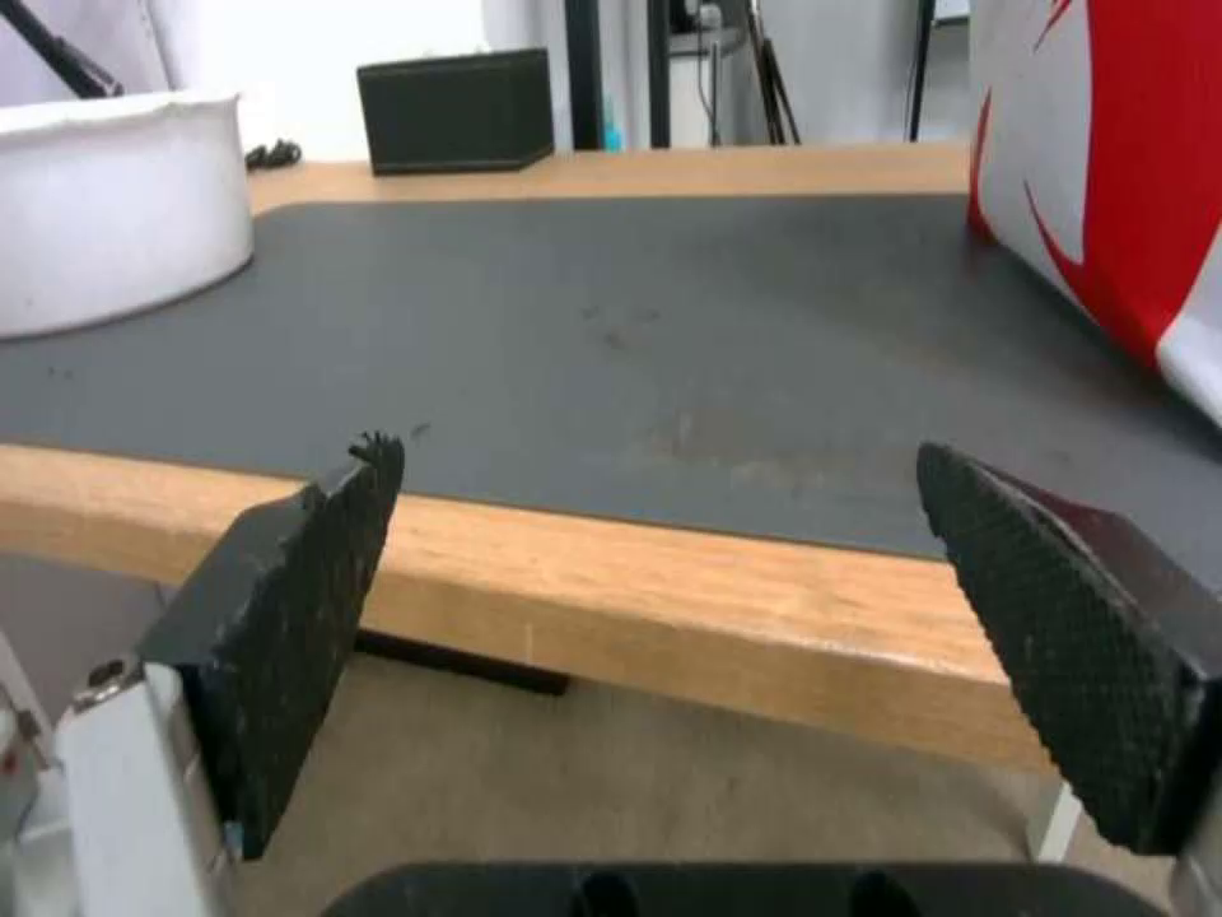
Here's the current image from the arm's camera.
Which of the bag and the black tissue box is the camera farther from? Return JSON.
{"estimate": "black tissue box"}
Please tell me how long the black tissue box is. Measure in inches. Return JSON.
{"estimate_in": 8.7}
